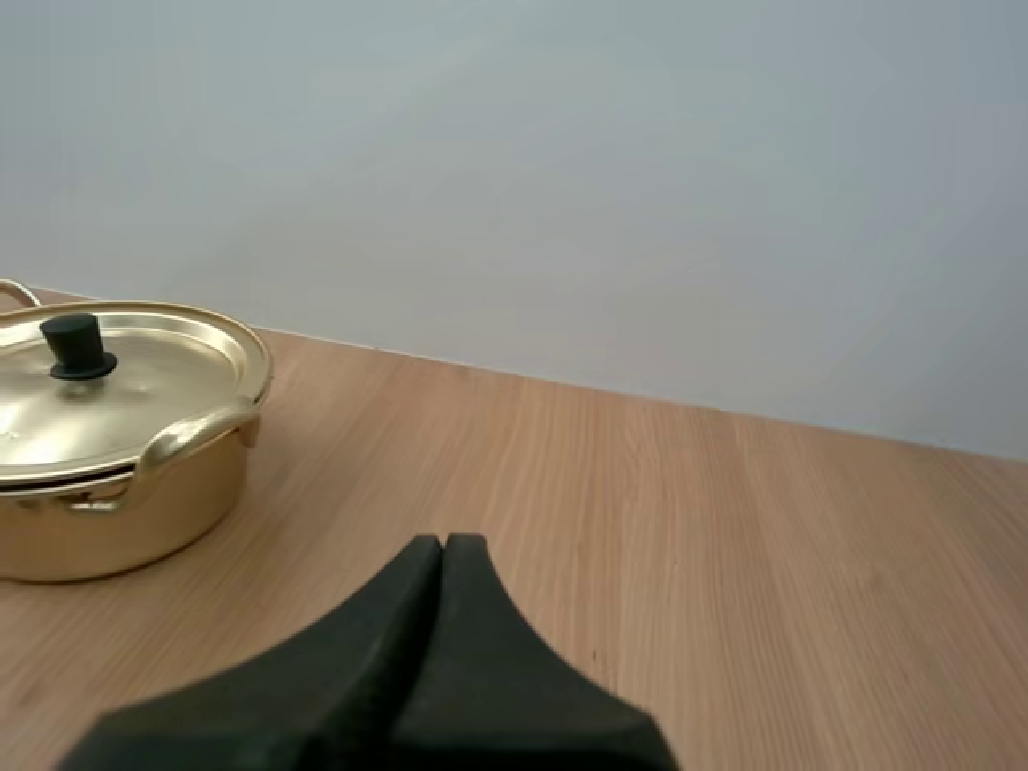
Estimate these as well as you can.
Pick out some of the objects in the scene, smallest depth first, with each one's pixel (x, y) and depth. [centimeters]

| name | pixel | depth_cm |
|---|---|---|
| gold metal pot | [129, 429] | 26.3 |
| gold pot lid | [85, 386] | 28.0 |

